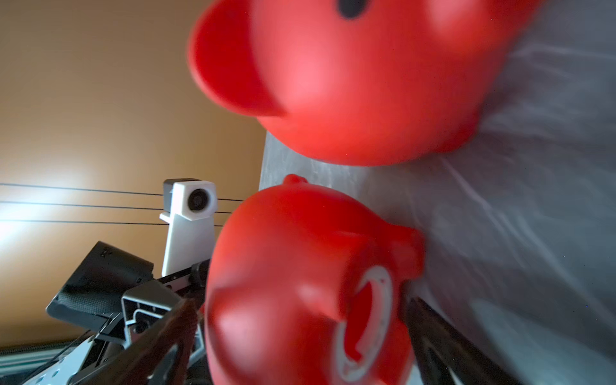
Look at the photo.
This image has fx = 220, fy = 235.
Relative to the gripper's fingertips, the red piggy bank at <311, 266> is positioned 0.3 centimetres right, 3.4 centimetres up and 0.9 centimetres back.
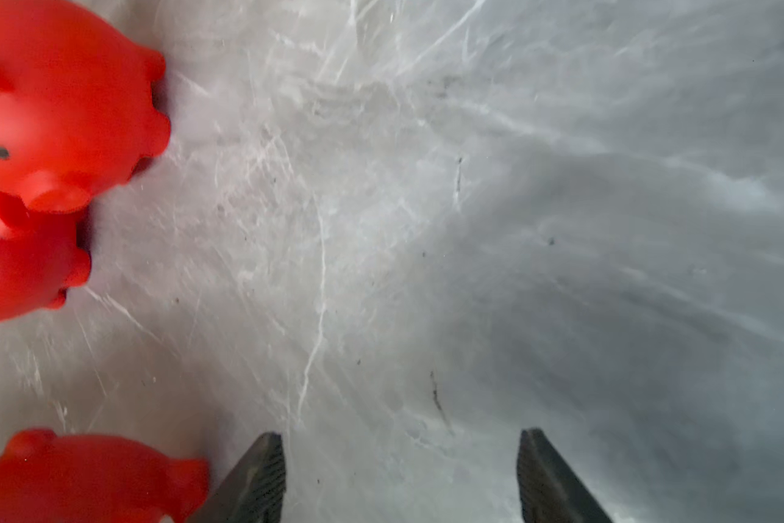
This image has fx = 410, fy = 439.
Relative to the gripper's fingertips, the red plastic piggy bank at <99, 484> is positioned 12.6 centimetres left, 7.9 centimetres down and 4.3 centimetres forward.
